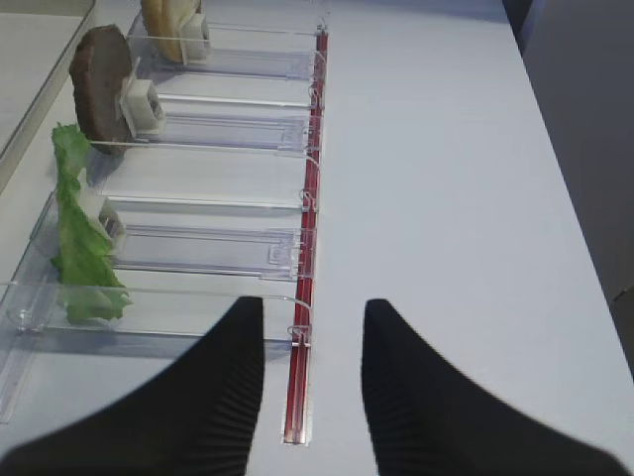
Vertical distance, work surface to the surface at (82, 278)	4.4 centimetres
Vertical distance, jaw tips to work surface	17.2 centimetres
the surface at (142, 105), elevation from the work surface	3.6 centimetres
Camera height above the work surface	28.5 centimetres
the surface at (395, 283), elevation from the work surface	0.0 centimetres
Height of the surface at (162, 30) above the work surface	5.0 centimetres
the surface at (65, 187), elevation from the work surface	9.6 centimetres
